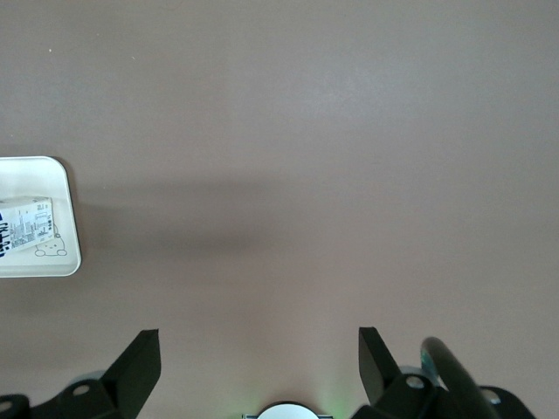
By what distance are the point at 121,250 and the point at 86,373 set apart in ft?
0.92

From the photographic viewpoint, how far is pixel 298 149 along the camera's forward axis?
565 millimetres

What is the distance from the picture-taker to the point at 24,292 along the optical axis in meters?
0.64

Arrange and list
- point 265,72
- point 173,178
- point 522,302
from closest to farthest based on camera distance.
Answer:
point 265,72 < point 173,178 < point 522,302

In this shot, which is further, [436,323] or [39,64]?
[436,323]

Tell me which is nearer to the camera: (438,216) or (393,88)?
(393,88)

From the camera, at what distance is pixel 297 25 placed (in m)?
0.52

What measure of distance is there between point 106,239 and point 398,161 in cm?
53.3

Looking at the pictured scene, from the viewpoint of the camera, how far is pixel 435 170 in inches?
22.40

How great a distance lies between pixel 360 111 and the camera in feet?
1.80

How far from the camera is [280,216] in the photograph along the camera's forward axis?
59.2 cm

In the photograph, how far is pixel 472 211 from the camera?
583mm

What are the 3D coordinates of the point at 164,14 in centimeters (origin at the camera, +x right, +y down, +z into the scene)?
(-18.3, -30.7, 52.3)

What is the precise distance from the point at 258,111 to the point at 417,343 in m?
0.52

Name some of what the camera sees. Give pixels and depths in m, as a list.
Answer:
- tray [35,179]: 0.581 m

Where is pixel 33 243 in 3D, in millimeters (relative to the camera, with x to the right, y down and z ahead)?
(-409, 53, 551)

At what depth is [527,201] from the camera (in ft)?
1.90

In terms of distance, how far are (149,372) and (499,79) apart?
628mm
